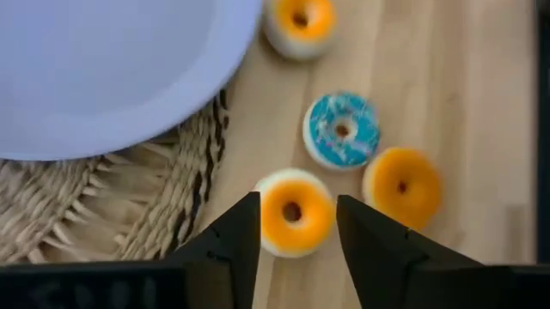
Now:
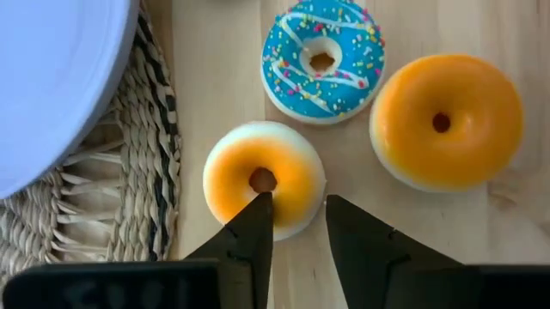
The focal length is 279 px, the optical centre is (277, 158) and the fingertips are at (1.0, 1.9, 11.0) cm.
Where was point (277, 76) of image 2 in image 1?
[320, 132]
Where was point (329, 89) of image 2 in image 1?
[349, 149]
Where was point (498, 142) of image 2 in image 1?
[428, 205]
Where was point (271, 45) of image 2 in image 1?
[319, 111]
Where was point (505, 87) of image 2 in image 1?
[433, 174]
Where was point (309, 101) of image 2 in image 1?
[336, 153]
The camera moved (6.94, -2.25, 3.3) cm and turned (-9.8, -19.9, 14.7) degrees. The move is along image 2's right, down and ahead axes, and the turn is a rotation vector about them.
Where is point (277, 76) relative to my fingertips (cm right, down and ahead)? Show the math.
Same point in image 1: (320, 132)
Lens distortion: small
Without the rotation = (320, 132) rotated by (9.8, 19.9, -14.7) degrees = (416, 51)
Parallax in x = 416 - 277 = 139 px
Pixels from centre = 416 - 277 = 139 px
Depth = (focal length * move right - pixels from centre * move ahead) / parallax = (279 * 6.94 - 139 * 3.3) / 139 = (1936.26 - 458.7) / 139 = 1477.56 / 139 = 10.6 cm
Right of the camera = (x - centre x) * depth / focal length = (277 - 277) * 10.6 / 279 = 0.0 cm
Down from the camera = (y - centre y) * depth / focal length = (76 - 158) * 10.6 / 279 = -3.1 cm
Offset = (right, down, depth) - fingertips = (0.0, -3.1, 10.6) - (1.0, 1.9, 11.0) = (-1.0, -5.0, -0.4) cm
If I closed now, would that point be between the fingertips? no
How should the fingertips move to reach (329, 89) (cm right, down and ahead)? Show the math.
Same point in image 1: (349, 149)
Lens distortion: small
Without the rotation = (349, 149) rotated by (9.8, 19.9, -14.7) degrees = (458, 59)
Parallax in x = 458 - 329 = 129 px
Pixels from centre = 458 - 277 = 181 px
Depth = (focal length * move right - pixels from centre * move ahead) / parallax = (279 * 6.94 - 181 * 3.3) / 129 = (1936.26 - 597.3) / 129 = 1338.96 / 129 = 10.4 cm
Right of the camera = (x - centre x) * depth / focal length = (329 - 277) * 10.4 / 279 = 1.9 cm
Down from the camera = (y - centre y) * depth / focal length = (89 - 158) * 10.4 / 279 = -2.6 cm
Offset = (right, down, depth) - fingertips = (1.9, -2.6, 10.4) - (1.0, 1.9, 11.0) = (0.9, -4.5, -0.6) cm
If I closed now, would that point be between the fingertips? no
